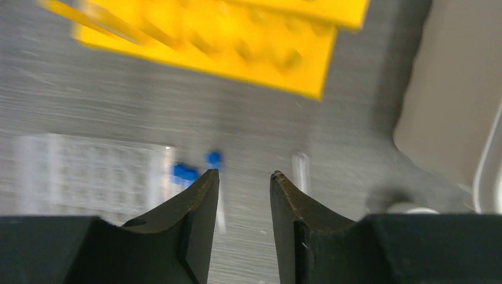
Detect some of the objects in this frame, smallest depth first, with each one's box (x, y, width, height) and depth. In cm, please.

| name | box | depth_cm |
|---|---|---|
| beige plastic bin | [394, 0, 108, 213] | 14.9 |
| yellow tube rack | [40, 0, 329, 100] | 21.9 |
| clear plastic tube | [292, 151, 19, 44] | 24.6 |

